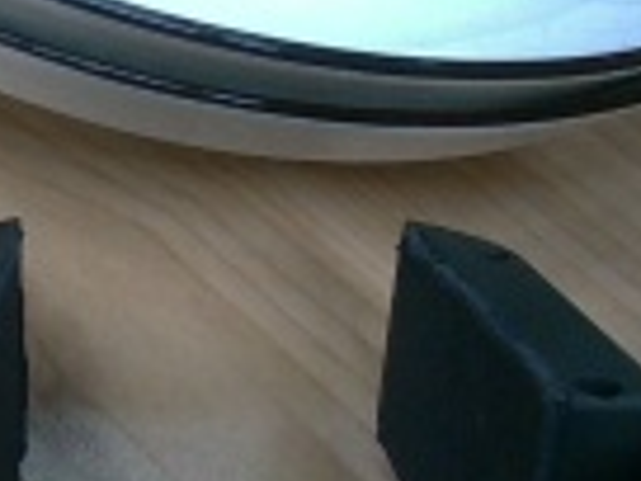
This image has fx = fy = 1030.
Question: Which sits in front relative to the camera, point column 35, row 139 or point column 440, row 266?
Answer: Point column 440, row 266.

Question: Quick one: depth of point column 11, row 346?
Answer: 8.2 centimetres.

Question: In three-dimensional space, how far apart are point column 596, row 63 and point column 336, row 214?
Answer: 4.2 centimetres.

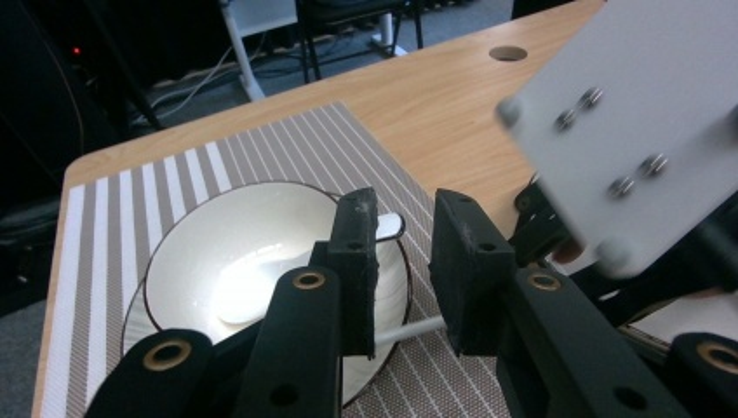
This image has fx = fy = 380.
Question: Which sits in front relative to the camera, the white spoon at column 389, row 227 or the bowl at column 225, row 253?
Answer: The white spoon.

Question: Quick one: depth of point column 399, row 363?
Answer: 23.1 centimetres.

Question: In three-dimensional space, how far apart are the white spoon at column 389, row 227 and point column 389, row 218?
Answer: 0.6 centimetres.

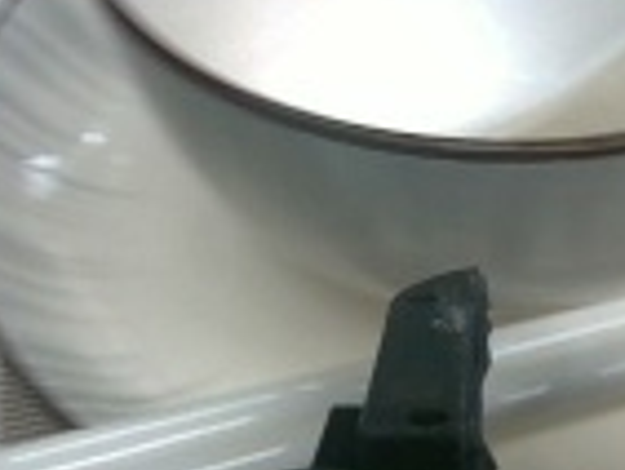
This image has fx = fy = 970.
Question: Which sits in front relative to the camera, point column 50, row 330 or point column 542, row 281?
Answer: Point column 542, row 281.

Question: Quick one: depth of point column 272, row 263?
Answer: 18.4 centimetres.

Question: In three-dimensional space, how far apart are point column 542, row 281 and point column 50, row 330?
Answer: 7.8 centimetres.

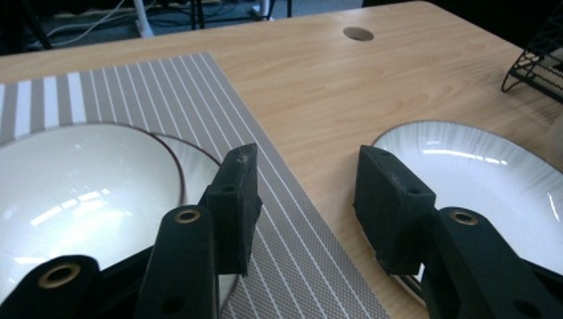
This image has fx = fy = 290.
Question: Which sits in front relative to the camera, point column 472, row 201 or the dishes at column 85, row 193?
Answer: The dishes at column 85, row 193.

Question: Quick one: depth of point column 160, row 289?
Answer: 4.9 centimetres.

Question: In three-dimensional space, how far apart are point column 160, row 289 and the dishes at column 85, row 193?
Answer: 16.7 centimetres.

